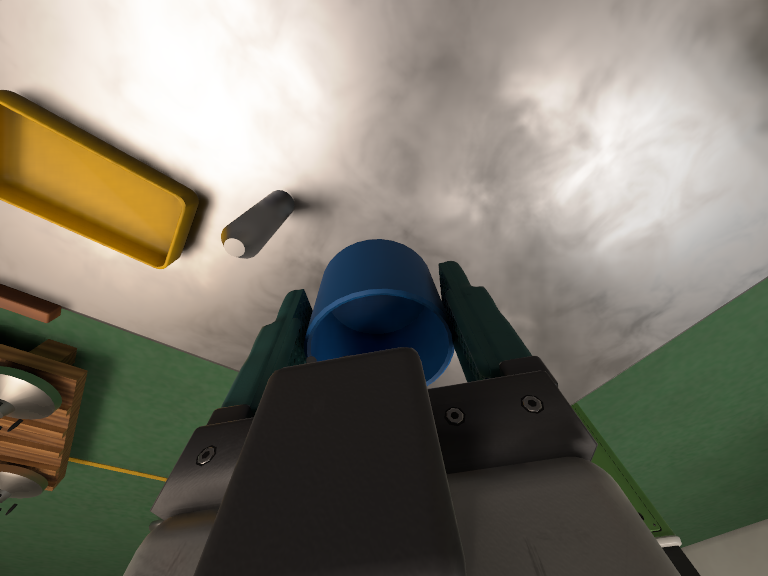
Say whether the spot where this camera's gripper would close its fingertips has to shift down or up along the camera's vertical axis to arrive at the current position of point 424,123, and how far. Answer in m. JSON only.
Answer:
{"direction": "up", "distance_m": 0.141}

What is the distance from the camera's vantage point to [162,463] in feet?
6.543

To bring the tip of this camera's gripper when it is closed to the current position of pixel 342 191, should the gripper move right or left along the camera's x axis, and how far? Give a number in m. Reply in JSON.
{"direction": "left", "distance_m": 0.033}

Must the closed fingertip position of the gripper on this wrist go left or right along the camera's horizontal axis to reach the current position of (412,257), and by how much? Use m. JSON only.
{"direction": "right", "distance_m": 0.021}

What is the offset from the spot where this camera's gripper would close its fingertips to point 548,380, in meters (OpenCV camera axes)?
(0.045, 0.018, -0.091)

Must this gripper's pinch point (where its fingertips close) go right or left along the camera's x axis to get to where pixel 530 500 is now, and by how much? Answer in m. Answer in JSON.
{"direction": "right", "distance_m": 0.031}

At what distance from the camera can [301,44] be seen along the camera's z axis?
0.198m

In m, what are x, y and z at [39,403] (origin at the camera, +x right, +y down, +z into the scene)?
(-1.530, 0.513, 1.219)

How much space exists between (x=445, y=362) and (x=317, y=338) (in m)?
0.067

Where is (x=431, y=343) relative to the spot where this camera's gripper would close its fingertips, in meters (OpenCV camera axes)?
(0.032, 0.027, -0.001)

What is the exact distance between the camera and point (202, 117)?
218 millimetres

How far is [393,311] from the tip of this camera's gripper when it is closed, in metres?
0.029

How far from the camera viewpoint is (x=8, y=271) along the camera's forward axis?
0.276 meters

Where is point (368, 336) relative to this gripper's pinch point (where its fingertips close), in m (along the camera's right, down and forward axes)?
(-0.006, 0.029, 0.031)

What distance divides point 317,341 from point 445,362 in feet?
0.219

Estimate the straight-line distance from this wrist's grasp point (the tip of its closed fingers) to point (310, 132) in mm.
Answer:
160

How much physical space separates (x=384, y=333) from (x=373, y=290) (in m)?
0.085

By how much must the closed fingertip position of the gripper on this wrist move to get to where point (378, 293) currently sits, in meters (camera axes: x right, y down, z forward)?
(0.003, -0.002, -0.045)

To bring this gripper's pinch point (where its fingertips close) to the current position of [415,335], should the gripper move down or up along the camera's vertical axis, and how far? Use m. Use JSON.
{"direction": "down", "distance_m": 0.026}

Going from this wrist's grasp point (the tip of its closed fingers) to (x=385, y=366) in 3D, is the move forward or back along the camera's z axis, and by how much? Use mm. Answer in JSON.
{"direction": "back", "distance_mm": 106}
